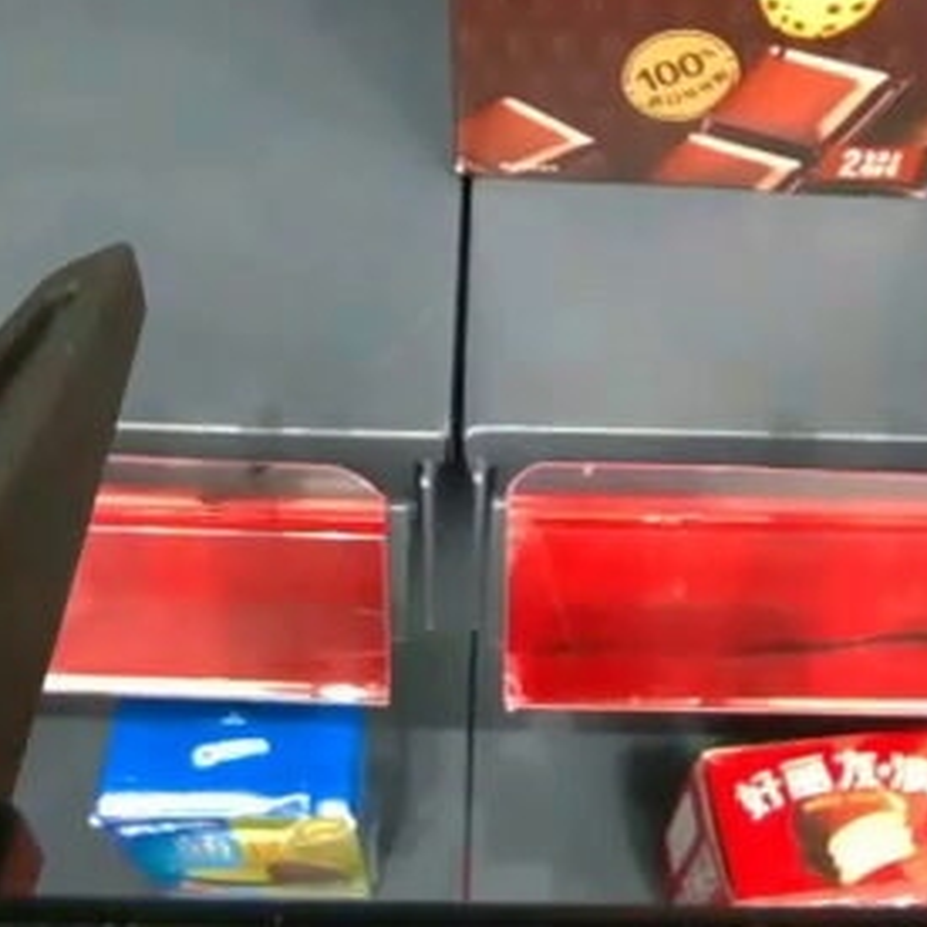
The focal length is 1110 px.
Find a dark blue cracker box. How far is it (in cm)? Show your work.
Position in the image: (234, 803)
Edge pixels: (99, 798), (365, 798)
Span in the image = 365 − 99 = 266 px
Actual span ≈ 10.2 cm
Distance = focal length × actual span ÷ span in the image = 1110 × 10.2 ÷ 266 = 42.6 cm
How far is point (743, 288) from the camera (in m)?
0.204
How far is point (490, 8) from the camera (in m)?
0.188
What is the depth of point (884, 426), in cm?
18.6
